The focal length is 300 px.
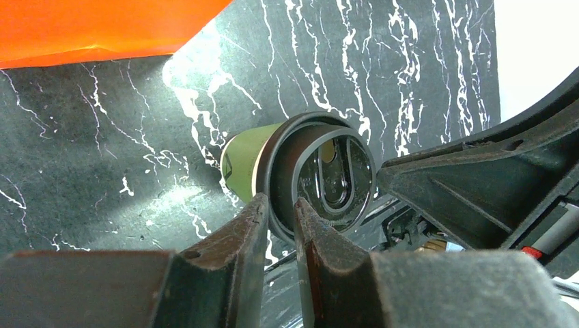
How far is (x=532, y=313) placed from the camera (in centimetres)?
3.0

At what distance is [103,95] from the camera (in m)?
0.216

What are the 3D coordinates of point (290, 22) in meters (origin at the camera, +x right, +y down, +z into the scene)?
(0.006, -0.142, 0.289)

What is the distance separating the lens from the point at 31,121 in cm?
19.6

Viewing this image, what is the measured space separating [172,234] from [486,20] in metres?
0.560

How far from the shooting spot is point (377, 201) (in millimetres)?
387

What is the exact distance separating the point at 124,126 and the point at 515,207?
26.1 centimetres

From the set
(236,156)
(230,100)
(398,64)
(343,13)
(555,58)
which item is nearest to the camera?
(236,156)

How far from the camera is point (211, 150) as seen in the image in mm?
263

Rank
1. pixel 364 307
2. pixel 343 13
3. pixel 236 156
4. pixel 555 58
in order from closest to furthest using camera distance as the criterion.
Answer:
pixel 364 307 < pixel 236 156 < pixel 343 13 < pixel 555 58

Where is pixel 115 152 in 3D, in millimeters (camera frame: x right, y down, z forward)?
(-129, -11, 224)

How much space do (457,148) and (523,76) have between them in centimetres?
48.1

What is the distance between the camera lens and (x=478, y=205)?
160 millimetres

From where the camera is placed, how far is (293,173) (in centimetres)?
15.8

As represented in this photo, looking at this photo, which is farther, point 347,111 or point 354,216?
point 347,111

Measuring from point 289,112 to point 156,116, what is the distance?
0.126 metres

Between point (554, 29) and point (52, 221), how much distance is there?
2.270ft

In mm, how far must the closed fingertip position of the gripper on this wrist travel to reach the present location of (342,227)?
53

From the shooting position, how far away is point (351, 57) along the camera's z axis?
0.334 meters

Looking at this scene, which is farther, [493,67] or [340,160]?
[493,67]

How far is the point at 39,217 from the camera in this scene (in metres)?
0.205

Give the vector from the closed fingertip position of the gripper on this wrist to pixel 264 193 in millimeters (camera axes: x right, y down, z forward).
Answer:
(-8, -3, 15)

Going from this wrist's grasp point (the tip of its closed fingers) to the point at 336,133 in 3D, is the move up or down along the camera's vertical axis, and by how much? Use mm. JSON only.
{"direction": "up", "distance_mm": 37}

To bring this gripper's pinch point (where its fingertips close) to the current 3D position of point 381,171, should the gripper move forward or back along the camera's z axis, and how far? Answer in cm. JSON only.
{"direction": "forward", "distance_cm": 4.4}

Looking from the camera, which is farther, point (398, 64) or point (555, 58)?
point (555, 58)

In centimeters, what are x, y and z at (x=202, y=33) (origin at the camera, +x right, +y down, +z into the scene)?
(-6.9, -11.2, 24.7)

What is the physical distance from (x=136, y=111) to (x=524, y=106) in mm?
632
